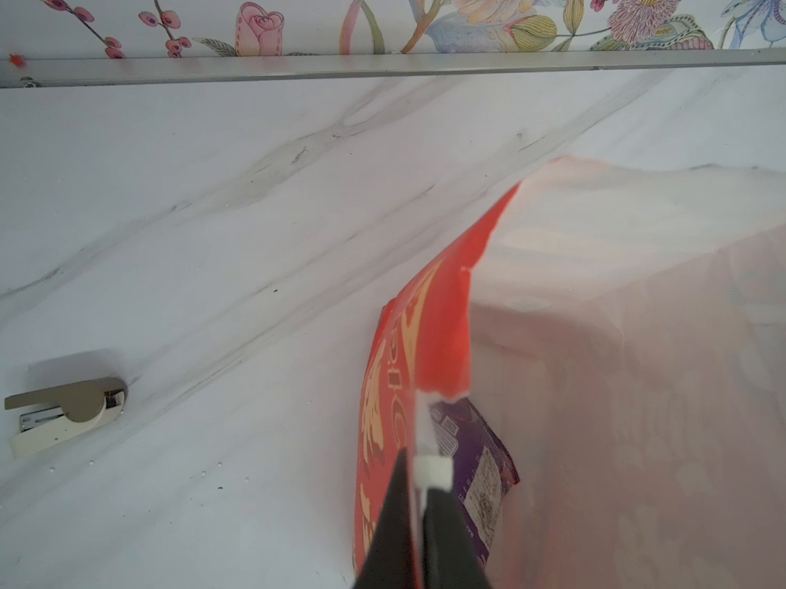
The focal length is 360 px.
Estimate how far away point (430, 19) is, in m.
0.379
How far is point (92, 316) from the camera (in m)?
0.284
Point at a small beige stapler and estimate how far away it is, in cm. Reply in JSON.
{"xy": [86, 402], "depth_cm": 24.9}
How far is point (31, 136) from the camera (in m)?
0.310
